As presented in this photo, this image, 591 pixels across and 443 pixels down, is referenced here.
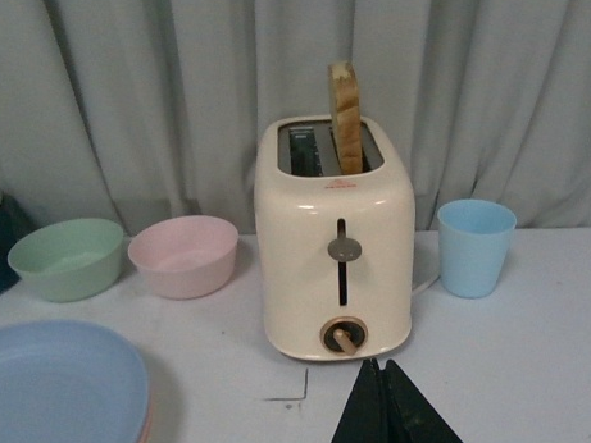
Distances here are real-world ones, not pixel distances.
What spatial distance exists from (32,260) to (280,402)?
0.354 metres

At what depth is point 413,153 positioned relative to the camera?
581 millimetres

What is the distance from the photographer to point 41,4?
1.705 feet

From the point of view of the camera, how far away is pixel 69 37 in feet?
1.801

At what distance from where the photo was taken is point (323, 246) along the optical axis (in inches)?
14.97

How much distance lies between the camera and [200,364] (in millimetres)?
461

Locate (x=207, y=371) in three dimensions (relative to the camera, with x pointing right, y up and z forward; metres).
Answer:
(-0.079, -0.135, 0.451)

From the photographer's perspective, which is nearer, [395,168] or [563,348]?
[395,168]

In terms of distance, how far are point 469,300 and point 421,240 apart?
12.9 cm

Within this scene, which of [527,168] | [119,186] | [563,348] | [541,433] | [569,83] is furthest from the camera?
[119,186]

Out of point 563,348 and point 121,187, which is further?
point 121,187

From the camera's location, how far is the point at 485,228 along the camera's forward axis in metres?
0.539

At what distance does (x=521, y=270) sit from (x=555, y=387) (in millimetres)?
180

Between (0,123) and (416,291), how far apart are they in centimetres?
48.9

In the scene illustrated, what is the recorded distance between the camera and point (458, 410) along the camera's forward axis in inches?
15.63

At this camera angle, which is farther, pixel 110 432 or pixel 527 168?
pixel 527 168

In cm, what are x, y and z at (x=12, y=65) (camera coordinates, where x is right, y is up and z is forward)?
(-29.0, 15.9, 54.4)

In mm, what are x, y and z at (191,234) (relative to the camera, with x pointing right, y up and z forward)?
(-125, -17, 624)

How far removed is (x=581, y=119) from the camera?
560mm

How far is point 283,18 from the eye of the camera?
1.683ft

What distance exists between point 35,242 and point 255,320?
0.947 feet

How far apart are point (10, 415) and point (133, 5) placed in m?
0.383

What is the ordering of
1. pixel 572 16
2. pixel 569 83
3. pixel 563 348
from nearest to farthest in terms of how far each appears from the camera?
pixel 563 348 → pixel 572 16 → pixel 569 83
